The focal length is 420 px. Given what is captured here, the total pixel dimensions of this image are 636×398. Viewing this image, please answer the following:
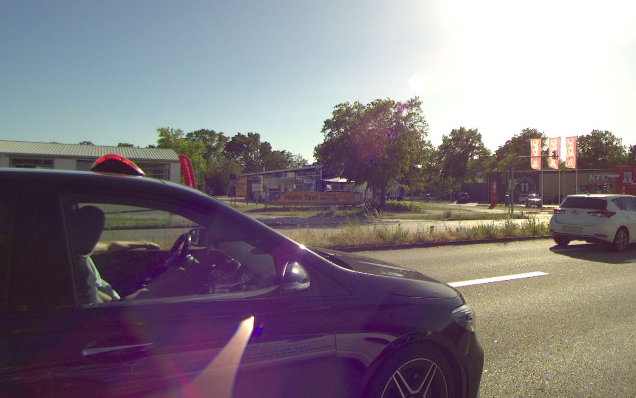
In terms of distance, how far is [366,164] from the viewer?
1209 inches

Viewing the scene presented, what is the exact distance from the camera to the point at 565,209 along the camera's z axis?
432 inches

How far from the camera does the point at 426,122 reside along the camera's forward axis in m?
31.7

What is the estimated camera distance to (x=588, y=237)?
1067 cm

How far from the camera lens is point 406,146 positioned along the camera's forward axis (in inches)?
1240

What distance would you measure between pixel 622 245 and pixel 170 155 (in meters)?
51.5

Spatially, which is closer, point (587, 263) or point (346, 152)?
point (587, 263)

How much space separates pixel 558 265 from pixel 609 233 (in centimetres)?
360

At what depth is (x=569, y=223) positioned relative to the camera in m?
10.8

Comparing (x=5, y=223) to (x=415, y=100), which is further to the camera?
(x=415, y=100)

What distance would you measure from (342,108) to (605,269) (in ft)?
84.1

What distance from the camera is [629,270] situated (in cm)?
756

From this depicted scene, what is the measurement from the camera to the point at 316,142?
32.5m

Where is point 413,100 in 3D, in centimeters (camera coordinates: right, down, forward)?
(726, -716, 3145)

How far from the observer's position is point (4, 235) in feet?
7.83

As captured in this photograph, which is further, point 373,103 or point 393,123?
point 373,103

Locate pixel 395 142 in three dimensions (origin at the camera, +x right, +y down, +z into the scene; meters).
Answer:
(5.97, -4.14, 31.66)

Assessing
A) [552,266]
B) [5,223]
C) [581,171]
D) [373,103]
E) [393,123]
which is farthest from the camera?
[581,171]

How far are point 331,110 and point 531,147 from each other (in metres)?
34.6

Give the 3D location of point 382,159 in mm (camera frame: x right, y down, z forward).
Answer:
(4640, -2716, 29713)

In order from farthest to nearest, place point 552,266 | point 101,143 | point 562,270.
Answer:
point 101,143, point 552,266, point 562,270

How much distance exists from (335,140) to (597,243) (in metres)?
22.2

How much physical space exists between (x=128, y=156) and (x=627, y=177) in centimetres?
7488
